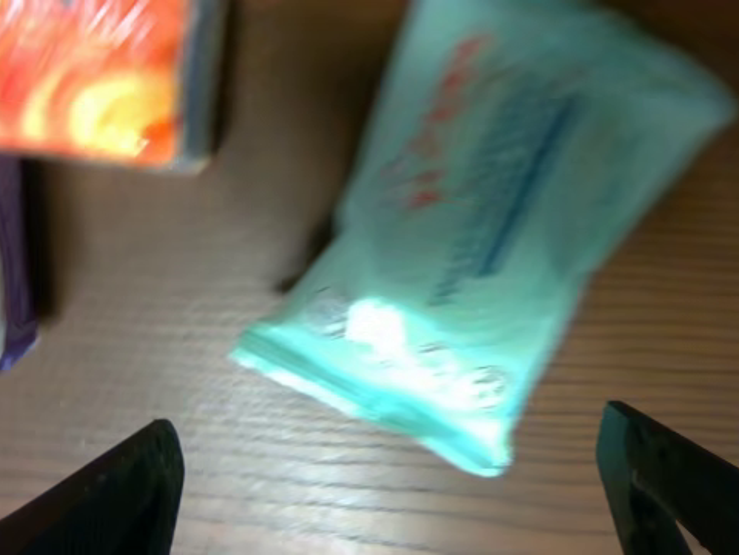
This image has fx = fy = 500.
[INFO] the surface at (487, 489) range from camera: 16.7 cm
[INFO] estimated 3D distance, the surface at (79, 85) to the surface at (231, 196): 4.7 cm
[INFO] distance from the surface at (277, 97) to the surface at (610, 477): 12.3 cm
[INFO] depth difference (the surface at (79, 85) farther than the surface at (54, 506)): 4.6 cm
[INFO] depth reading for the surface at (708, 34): 13.9 cm
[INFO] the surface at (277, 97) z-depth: 14.1 cm
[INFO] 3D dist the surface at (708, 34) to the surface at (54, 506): 18.5 cm
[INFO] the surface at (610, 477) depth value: 9.3 cm
